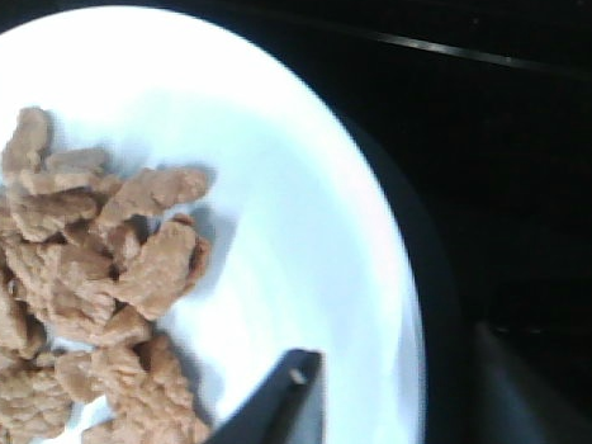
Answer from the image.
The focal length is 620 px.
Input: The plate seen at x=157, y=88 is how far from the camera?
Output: 16.8 centimeters.
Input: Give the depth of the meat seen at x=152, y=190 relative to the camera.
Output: 16.5 centimeters.
